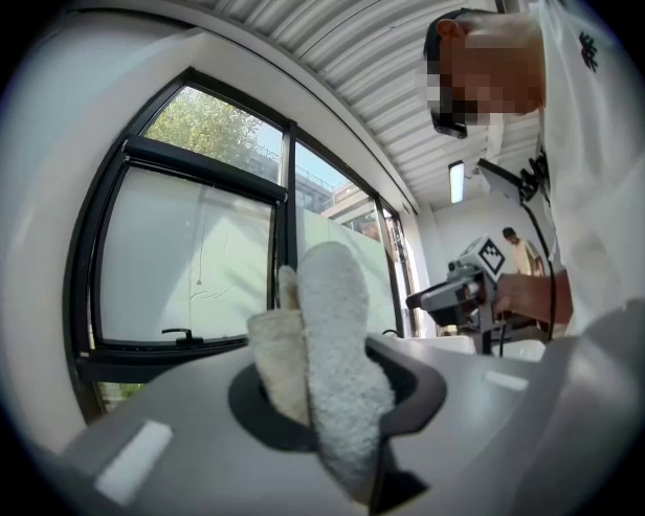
> Are the camera and the spot at <378, 188> separated by more than 100 centimeters? Return JSON.
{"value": true}
> Distance to the spot at <360, 221> exceeds distance to the spot at <217, 290> by how much? Use centimetres. Round it. Return JSON.
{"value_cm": 119}
> i need the depth for the spot at <444, 173>
Use centimetres. Round it. Return JSON.
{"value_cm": 198}
> camera to the spot at <402, 285> distance pls
Use centimetres. Round it. Return JSON.
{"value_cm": 223}
